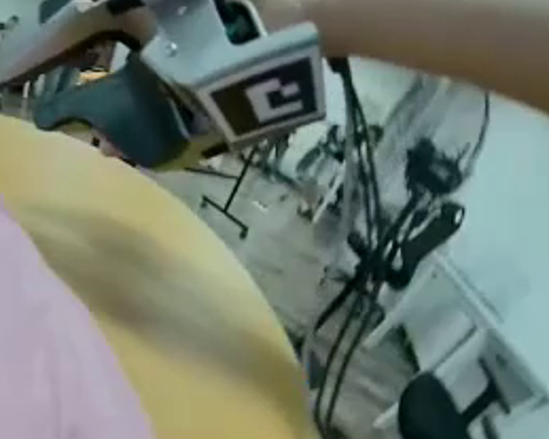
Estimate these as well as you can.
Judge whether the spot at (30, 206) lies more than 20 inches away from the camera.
no

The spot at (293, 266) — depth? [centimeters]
289.4 centimeters

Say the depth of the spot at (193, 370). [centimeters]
16.6 centimeters

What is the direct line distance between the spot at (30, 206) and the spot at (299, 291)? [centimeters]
239.0 centimeters

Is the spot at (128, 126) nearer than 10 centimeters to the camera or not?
no

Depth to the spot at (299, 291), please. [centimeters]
251.4 centimeters

